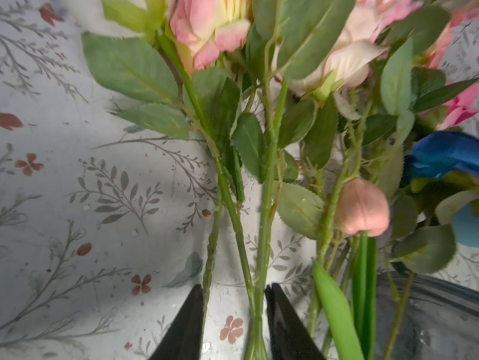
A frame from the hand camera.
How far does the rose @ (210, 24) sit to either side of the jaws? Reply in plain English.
Estimate: 1.5 centimeters to the left.
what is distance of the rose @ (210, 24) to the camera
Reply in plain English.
12.0 centimeters, roughly.
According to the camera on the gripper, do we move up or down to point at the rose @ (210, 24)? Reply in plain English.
Up, as the camera sees it.
